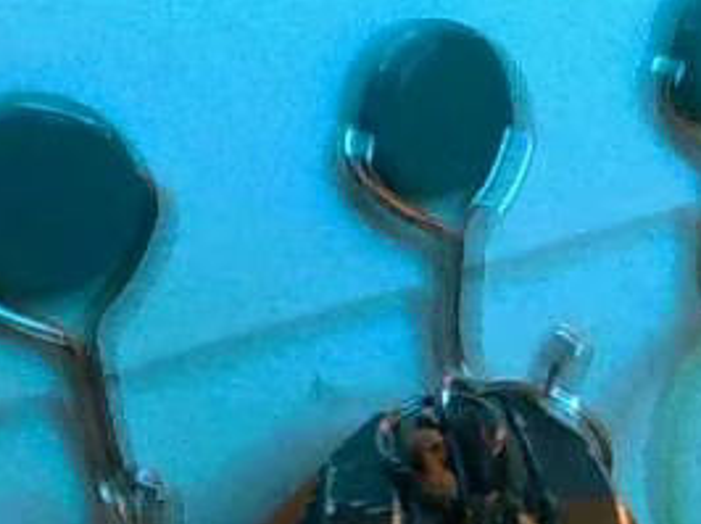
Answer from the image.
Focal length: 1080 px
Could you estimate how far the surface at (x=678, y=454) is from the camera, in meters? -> 0.14
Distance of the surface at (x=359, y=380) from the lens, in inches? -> 5
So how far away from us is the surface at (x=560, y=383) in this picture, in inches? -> 5
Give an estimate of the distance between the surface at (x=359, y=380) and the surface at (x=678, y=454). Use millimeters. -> 51
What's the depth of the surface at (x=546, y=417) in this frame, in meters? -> 0.10
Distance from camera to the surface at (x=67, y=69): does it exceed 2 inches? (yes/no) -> Yes.
